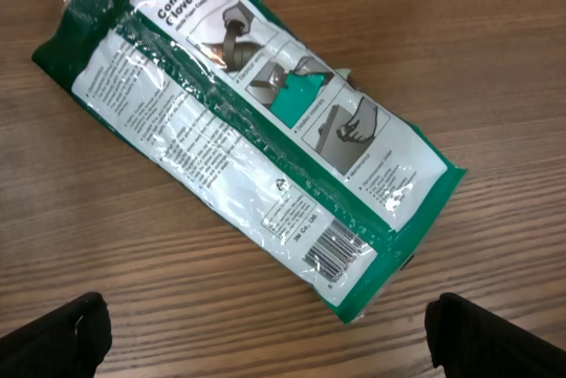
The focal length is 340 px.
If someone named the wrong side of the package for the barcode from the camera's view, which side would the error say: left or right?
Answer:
left
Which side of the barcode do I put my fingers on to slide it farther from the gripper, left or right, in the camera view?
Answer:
left
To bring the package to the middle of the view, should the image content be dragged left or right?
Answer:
right
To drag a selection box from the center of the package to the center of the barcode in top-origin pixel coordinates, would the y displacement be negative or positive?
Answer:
positive
